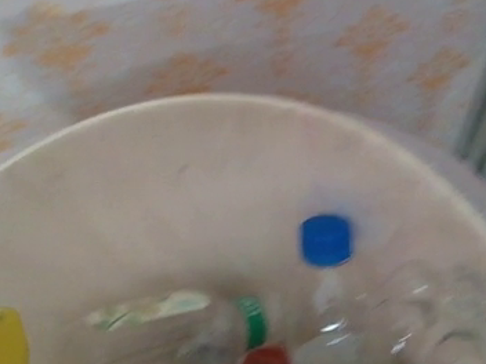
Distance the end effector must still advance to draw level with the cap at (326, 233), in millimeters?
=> About 176 mm, forward only.
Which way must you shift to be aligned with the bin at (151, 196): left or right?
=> Left, no doubt.
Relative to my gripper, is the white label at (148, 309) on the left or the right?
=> For the white label at (148, 309), it's left.
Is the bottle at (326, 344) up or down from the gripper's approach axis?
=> In the gripper's own frame, pointing straight at the bottle at (326, 344) requires the gripper to move down.
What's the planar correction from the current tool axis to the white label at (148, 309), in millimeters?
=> Go 91 mm to the left and 181 mm down.
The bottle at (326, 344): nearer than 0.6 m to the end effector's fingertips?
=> Yes.
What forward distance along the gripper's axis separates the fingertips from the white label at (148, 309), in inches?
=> The white label at (148, 309): 7.5 in.
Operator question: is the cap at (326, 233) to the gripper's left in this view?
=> No.
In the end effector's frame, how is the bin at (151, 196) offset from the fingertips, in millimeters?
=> The fingertips will meet the bin at (151, 196) after a gripper-frame move of 80 mm to the left, 98 mm down and 193 mm forward.
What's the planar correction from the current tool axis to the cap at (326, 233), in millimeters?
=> The alignment correction needed for the cap at (326, 233) in the end effector's frame is 20 mm to the right and 111 mm down.
